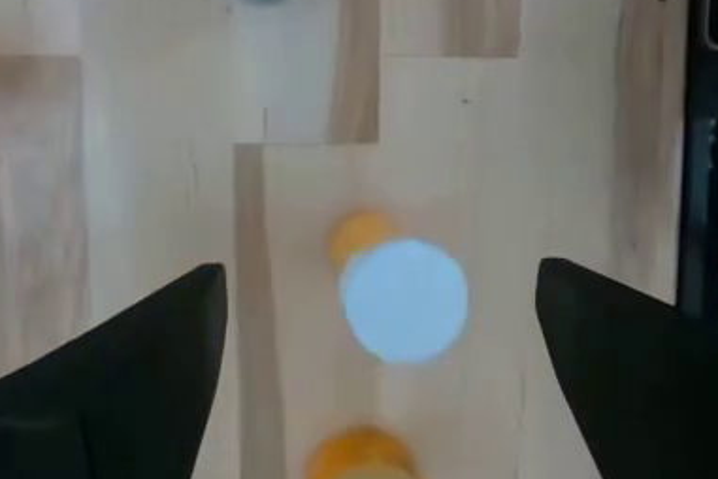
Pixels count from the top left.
<question>Along the direction of approach, how far does the orange bottle at x=404, y=298 lie ahead of the tips?</question>
<answer>1 centimeter</answer>
<question>aim check on the orange bottle at x=404, y=298, tolerance 2.4 centimeters
True or false?</question>
<answer>true</answer>
